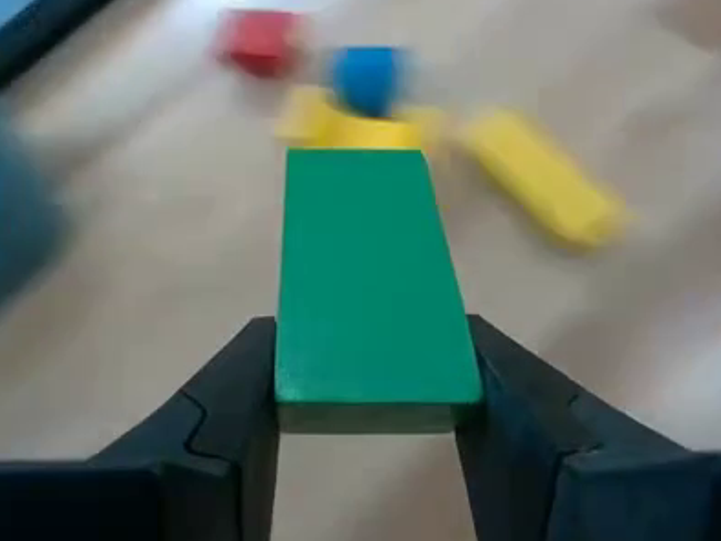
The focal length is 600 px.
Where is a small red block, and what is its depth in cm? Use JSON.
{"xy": [257, 42], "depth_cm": 30.4}
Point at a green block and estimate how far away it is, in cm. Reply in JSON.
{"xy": [374, 350], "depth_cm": 8.8}
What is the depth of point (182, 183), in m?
0.314
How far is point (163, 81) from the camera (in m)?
0.342
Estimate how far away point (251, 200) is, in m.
0.299
